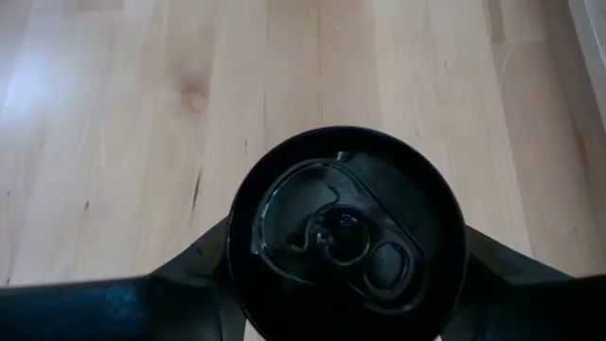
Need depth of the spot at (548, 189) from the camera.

8.6 inches, roughly.

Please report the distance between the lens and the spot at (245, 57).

10.7 inches.

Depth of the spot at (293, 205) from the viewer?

3.3 inches.

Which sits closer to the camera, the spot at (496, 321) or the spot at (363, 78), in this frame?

The spot at (496, 321), it seems.

